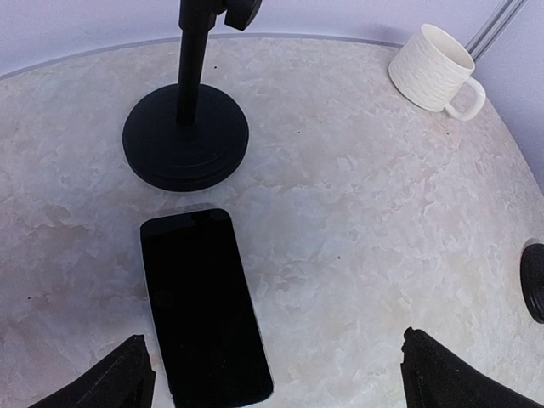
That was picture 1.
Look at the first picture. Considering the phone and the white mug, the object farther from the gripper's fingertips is the white mug.
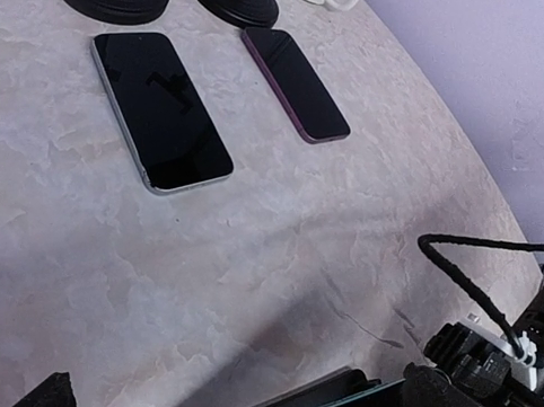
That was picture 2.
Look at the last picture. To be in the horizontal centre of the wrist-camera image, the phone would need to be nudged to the right.
